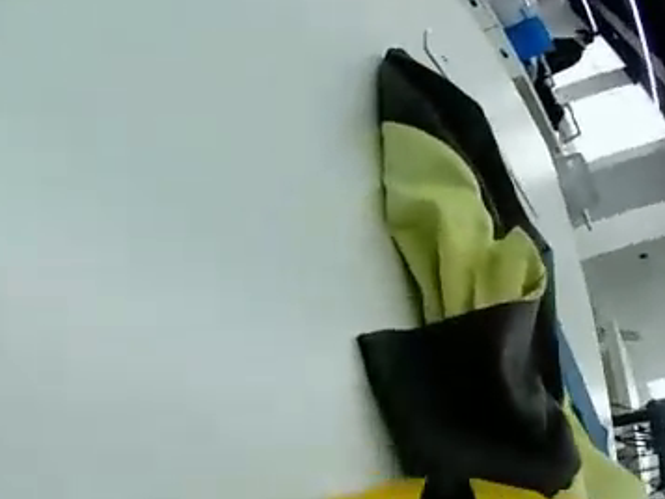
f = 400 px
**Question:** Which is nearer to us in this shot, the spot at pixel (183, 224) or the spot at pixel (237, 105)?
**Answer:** The closer one is the spot at pixel (183, 224).

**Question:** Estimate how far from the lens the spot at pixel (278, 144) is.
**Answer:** Roughly 13.3cm from the viewpoint.

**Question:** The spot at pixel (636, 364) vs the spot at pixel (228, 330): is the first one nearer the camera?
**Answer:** No.

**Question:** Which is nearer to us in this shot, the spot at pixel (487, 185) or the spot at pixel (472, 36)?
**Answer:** The spot at pixel (487, 185) sits closer.

